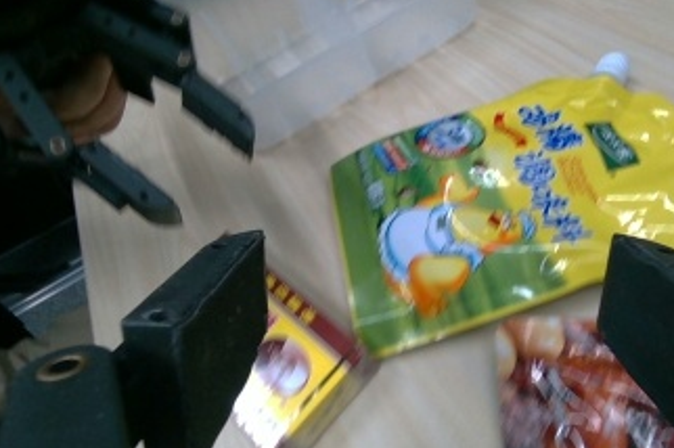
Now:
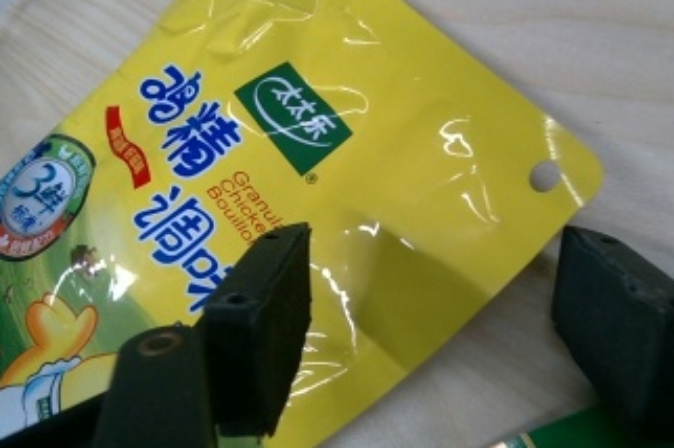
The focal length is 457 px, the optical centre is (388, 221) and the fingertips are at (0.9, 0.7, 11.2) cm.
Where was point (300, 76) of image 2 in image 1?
[616, 130]
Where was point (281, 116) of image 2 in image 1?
[604, 143]
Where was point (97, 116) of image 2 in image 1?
[490, 114]
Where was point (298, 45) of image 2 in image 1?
[617, 117]
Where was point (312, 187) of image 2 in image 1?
[612, 179]
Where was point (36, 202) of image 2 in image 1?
[448, 138]
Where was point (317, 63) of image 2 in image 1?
[627, 128]
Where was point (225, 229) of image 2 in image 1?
[559, 179]
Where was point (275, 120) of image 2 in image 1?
[601, 143]
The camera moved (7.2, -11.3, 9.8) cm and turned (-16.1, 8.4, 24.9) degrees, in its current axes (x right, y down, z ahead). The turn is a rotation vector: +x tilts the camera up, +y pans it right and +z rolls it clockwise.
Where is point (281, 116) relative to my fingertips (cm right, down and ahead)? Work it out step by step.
Same point in image 1: (604, 143)
Lens distortion: small
With the camera's turn undone = (604, 143) rotated by (16.1, -8.4, -24.9) degrees = (465, -67)
Shift in x = 465 - 281 = 184 px
Pixels from centre = 465 - 388 = 77 px
Depth = (focal length * move right - pixels from centre * move ahead) / shift = (457 * 7.2 - 77 * 9.8) / 184 = (3290.4 - 754.6) / 184 = 2535.8 / 184 = 13.8 cm
Right of the camera = (x - centre x) * depth / focal length = (281 - 388) * 13.8 / 457 = -3.2 cm
Down from the camera = (y - centre y) * depth / focal length = (116 - 221) * 13.8 / 457 = -3.2 cm
Offset = (right, down, depth) - fingertips = (-3.2, -3.2, 13.8) - (0.9, 0.7, 11.2) = (-4.1, -3.9, 2.6) cm
Between the fingers? no
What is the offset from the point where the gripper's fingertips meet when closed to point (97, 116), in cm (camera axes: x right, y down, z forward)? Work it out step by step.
Same point in image 1: (490, 114)
Lens distortion: small
With the camera's turn undone = (490, 114) rotated by (16.1, -8.4, -24.9) degrees = (342, -52)
Shift in x = 342 - 97 = 245 px
Pixels from centre = 342 - 388 = -46 px
Depth = (focal length * move right - pixels from centre * move ahead) / shift = (457 * 7.2 - (-46) * 9.8) / 245 = (3290.4 - (-450.8)) / 245 = 3741.2 / 245 = 15.3 cm
Right of the camera: about -9.9 cm
Down from the camera: about -3.6 cm
Offset = (right, down, depth) - fingertips = (-9.9, -3.6, 15.3) - (0.9, 0.7, 11.2) = (-10.8, -4.3, 4.1) cm
Between the fingers? no
